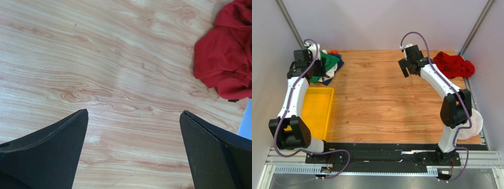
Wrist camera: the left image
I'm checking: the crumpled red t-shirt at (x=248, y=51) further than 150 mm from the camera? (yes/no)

Yes.

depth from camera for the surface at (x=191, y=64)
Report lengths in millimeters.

337 mm.

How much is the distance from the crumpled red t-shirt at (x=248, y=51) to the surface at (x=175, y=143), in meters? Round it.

0.23 m.

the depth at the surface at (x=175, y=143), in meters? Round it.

0.36 m.

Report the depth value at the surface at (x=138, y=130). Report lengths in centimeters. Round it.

33 cm.

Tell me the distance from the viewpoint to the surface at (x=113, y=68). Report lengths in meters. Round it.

0.29 m.

